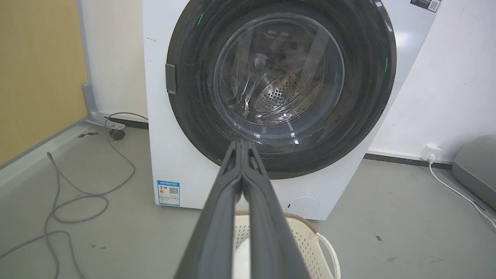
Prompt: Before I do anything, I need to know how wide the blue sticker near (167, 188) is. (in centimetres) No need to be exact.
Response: ~7 cm

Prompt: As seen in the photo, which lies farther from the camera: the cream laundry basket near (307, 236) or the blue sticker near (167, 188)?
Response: the blue sticker

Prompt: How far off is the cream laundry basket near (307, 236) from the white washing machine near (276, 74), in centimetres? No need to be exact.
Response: ~45 cm

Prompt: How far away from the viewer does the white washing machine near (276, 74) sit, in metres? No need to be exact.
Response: ~0.48 m

